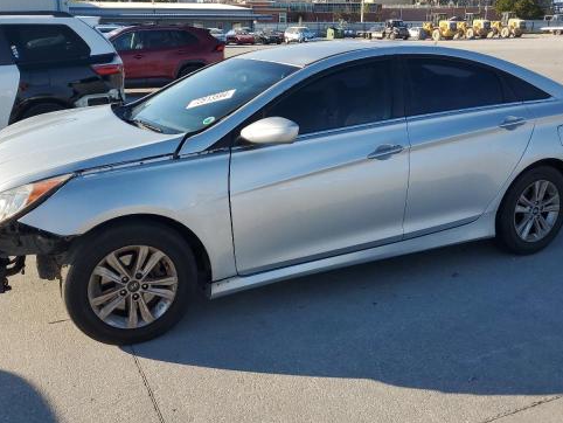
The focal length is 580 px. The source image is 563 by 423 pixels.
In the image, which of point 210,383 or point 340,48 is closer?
point 210,383

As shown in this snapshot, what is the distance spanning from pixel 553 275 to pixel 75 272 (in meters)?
3.31

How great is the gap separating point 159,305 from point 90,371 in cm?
52

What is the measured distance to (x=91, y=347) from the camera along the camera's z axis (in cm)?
329

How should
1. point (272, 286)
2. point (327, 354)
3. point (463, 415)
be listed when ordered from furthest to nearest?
point (272, 286) → point (327, 354) → point (463, 415)

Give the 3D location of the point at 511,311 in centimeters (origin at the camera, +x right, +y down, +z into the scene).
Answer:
(147, 64, 374)

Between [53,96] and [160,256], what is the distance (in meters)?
4.81

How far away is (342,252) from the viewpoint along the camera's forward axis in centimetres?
379

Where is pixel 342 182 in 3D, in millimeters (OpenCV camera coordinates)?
(384, -180, 3641)

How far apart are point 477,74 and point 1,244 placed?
3422 mm

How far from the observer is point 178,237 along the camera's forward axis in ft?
10.7

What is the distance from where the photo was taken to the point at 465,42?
1991 inches

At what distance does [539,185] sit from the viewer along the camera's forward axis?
449cm

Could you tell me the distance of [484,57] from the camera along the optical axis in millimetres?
4415

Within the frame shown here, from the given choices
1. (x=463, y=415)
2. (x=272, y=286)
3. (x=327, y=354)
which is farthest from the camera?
(x=272, y=286)

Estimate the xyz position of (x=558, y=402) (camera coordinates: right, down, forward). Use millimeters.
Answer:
(1358, 935, 2862)

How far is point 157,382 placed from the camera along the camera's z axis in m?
2.99

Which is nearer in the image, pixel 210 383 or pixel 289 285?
pixel 210 383

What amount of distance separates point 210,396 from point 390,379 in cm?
94

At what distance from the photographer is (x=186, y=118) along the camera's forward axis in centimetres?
376

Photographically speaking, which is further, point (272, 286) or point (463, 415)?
point (272, 286)

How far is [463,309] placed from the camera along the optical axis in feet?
12.3

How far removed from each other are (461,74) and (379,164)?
43.7 inches
